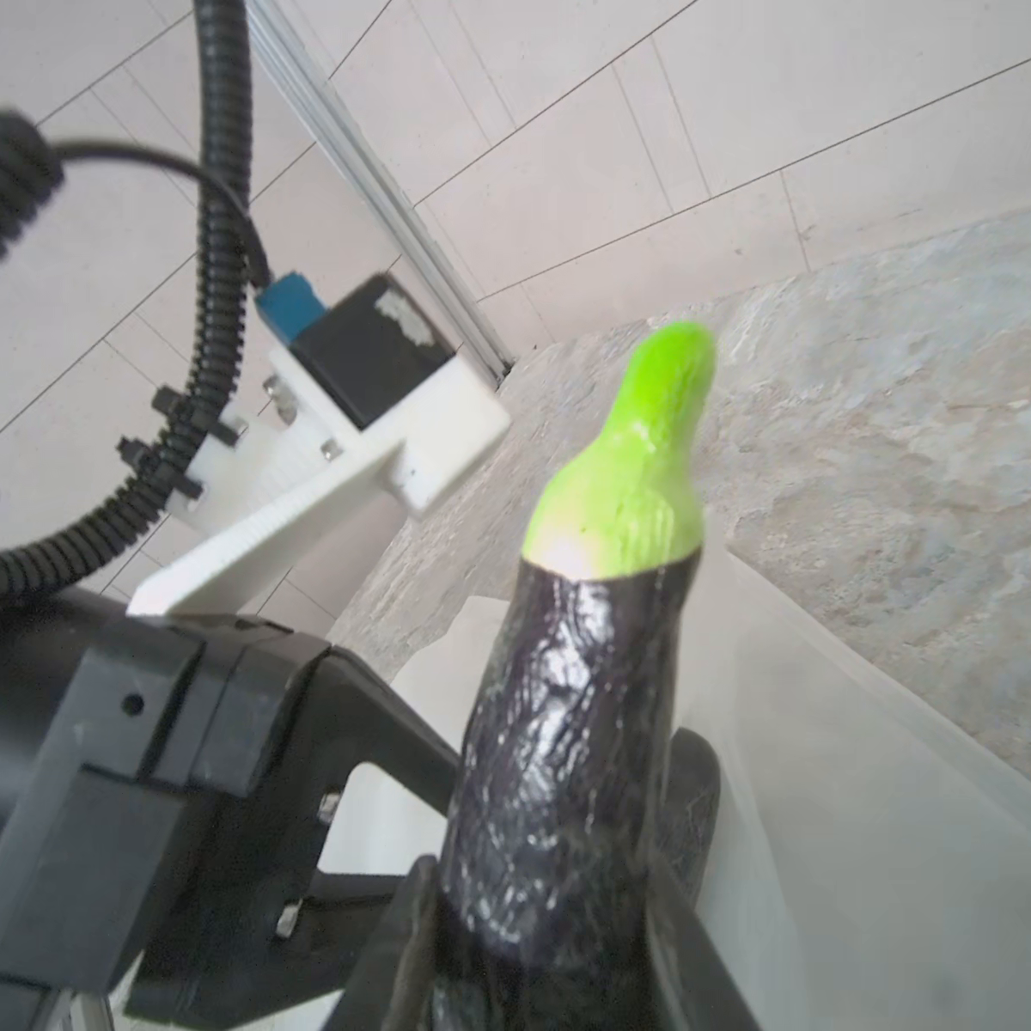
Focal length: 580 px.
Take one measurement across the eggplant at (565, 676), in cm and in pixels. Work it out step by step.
True size: about 2.5 cm
Opposite edges: (487, 668), (673, 689)
Apparent size = sqrt((673 - 487)^2 + (689 - 668)^2) = 187 px
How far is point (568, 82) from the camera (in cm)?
48.4
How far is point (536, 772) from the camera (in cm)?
7.1
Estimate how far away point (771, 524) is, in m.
0.343
